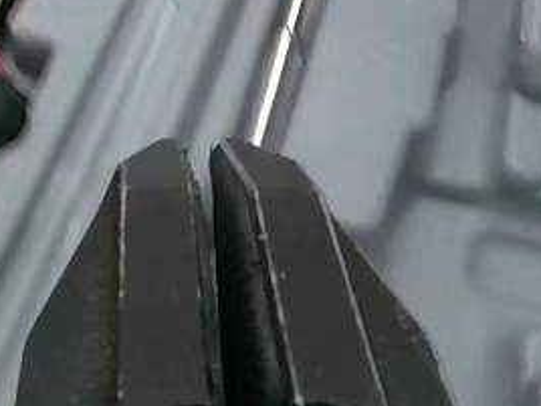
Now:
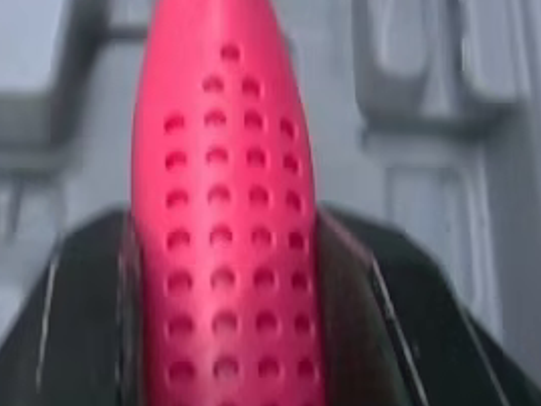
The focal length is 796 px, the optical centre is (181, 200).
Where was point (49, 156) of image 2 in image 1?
hidden
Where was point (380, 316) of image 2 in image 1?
on the gripper
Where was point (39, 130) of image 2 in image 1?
hidden
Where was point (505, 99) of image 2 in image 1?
out of view
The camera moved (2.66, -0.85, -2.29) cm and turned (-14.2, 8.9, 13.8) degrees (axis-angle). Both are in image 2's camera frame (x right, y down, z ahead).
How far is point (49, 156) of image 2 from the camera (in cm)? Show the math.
Same point in image 1: hidden, so can't triangulate
Depth ≈ 13.3 cm
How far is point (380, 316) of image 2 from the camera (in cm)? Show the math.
Same point in image 1: it moves with the camera, so can't triangulate
Depth ≈ 6.9 cm
